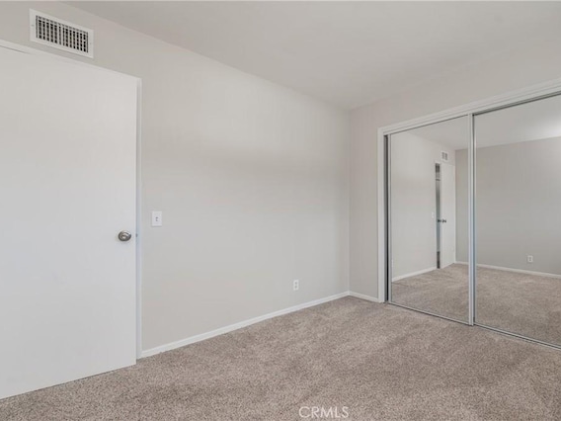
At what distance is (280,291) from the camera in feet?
10.2

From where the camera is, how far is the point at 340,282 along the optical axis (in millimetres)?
3773

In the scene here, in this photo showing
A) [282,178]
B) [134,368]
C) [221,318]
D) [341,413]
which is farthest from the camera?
[282,178]

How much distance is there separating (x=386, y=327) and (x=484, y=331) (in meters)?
0.88

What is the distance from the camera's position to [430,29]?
2.19 metres

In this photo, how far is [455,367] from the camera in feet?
6.71

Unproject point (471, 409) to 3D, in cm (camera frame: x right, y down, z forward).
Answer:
(108, 113, 160)

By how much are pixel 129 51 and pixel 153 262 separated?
166 cm

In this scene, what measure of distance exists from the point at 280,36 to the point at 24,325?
272 centimetres

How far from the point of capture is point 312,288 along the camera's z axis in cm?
344

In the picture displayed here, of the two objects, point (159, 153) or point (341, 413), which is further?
point (159, 153)

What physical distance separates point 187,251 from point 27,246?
1054mm

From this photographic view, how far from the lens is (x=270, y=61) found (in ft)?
8.59

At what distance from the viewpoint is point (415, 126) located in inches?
129

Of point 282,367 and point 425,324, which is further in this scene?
point 425,324

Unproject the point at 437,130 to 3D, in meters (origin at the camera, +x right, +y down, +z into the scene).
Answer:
(1.75, -0.89, 3.16)

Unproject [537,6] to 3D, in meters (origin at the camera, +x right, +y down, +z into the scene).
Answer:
(1.77, -1.41, 1.97)

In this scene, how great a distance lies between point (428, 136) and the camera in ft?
10.7

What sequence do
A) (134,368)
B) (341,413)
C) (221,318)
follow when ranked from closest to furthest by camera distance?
(341,413) < (134,368) < (221,318)

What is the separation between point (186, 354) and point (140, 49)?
8.04ft

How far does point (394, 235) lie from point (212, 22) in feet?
9.84

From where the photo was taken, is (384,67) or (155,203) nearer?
(155,203)

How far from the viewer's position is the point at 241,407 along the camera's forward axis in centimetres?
160
